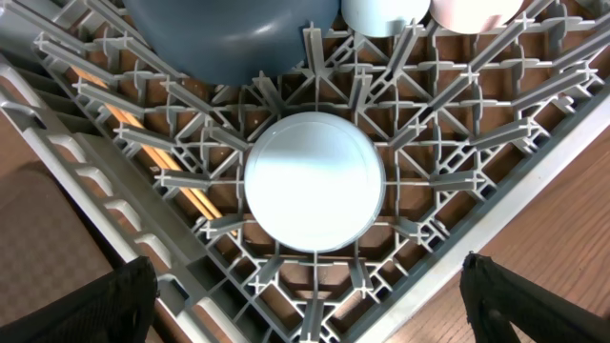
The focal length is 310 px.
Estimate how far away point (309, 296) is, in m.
0.301
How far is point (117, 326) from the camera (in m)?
0.078
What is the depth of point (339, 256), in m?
0.300
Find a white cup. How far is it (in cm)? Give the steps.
Location: (377, 18)
Edges: (344, 18), (422, 18)
Size in the image = 422 − 344 = 78 px
Physical size ≈ 6.4 cm
Depth = focal length × physical size / size in the image = 310 × 6.4 / 78 = 25.4 cm
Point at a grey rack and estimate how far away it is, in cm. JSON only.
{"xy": [60, 120], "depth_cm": 28.6}
